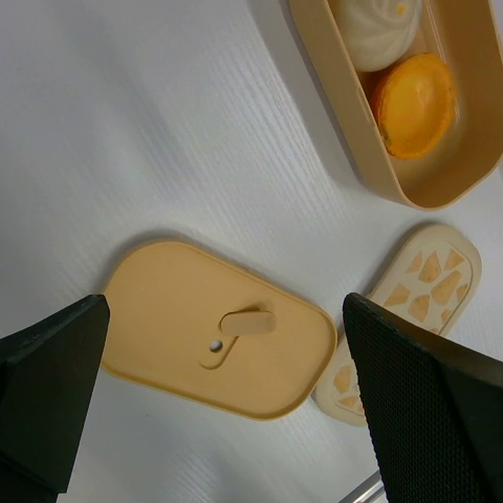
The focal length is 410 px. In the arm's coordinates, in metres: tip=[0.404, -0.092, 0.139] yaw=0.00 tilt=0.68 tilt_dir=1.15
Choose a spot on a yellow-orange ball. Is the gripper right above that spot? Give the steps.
Yellow-orange ball: pixel (415, 103)
Going straight down, the gripper lands at: (165, 237)
Error right in the image ≈ 0.160 m
Error up in the image ≈ 0.081 m
Image right, in the arm's axes = (cos(yaw), sin(yaw)) = (cos(0.00), sin(0.00)) = (1.000, 0.000)
Image up, in the arm's axes = (-sin(yaw), cos(yaw)) = (0.000, 1.000)
Move = error right · image right + error up · image up = 0.160 · (1.000, 0.000) + 0.081 · (0.000, 1.000) = (0.160, 0.081) m
Goal = tip + move = (0.404, -0.092) + (0.160, 0.081) = (0.564, -0.011) m
Length of the move = √(0.160² + 0.081²) = 0.179 m
Lined up (within 0.02 m)? 0.179 ≥ 0.02, so no
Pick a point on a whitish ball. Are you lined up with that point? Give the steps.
Whitish ball: pixel (387, 37)
Going straight down, the gripper lands at: (165, 237)
Error right in the image ≈ 0.124 m
Error up in the image ≈ 0.115 m
Image right, in the arm's axes = (cos(yaw), sin(yaw)) = (cos(0.00), sin(0.00)) = (1.000, 0.000)
Image up, in the arm's axes = (-sin(yaw), cos(yaw)) = (0.000, 1.000)
Move = error right · image right + error up · image up = 0.124 · (1.000, 0.000) + 0.115 · (0.000, 1.000) = (0.124, 0.115) m
Goal = tip + move = (0.404, -0.092) + (0.124, 0.115) = (0.528, 0.023) m
Length of the move = √(0.124² + 0.115²) = 0.169 m
Lined up (within 0.02 m)? 0.169 ≥ 0.02, so no
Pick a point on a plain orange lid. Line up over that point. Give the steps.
Plain orange lid: pixel (172, 314)
Going straight down, the gripper lands at: (165, 237)
Error right in the image ≈ 0.002 m
Error up in the image ≈ -0.053 m
Image right, in the arm's axes = (cos(yaw), sin(yaw)) = (cos(0.00), sin(0.00)) = (1.000, 0.000)
Image up, in the arm's axes = (-sin(yaw), cos(yaw)) = (0.000, 1.000)
Move = error right · image right + error up · image up = 0.002 · (1.000, 0.000) + (-0.053) · (0.000, 1.000) = (0.002, -0.053) m
Goal = tip + move = (0.404, -0.092) + (0.002, -0.053) = (0.406, -0.145) m
Length of the move = √(0.002² + (-0.053)²) = 0.053 m
Already lined up (within 0.02 m)? 0.053 ≥ 0.02, so no
